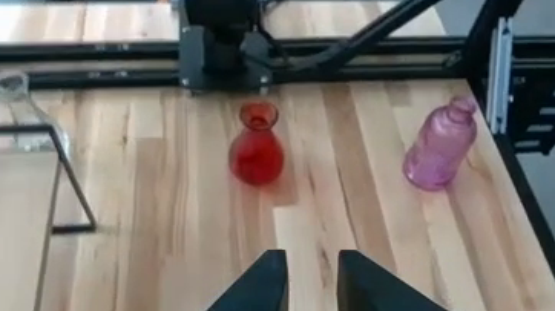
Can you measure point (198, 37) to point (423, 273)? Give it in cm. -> 44.7 cm
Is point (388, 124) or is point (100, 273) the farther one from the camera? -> point (388, 124)
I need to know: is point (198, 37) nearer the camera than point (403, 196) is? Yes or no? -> no
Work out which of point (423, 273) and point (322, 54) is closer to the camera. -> point (423, 273)
